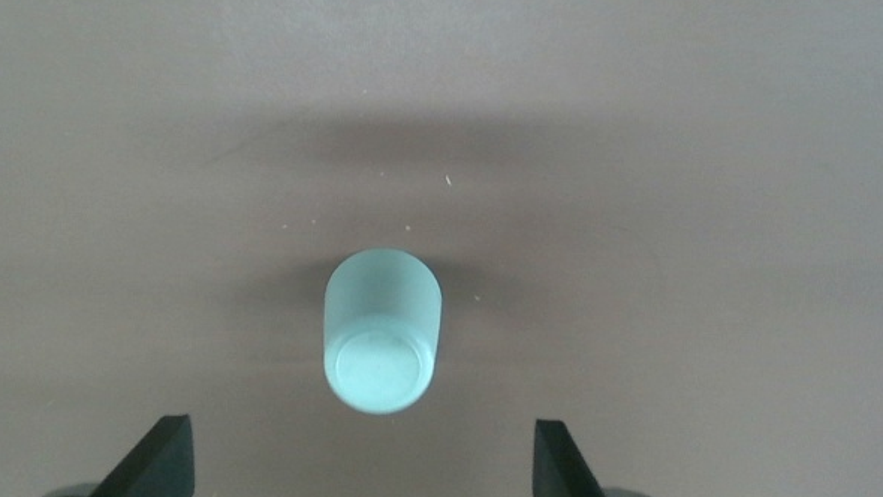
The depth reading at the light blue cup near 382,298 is 31.2 cm.
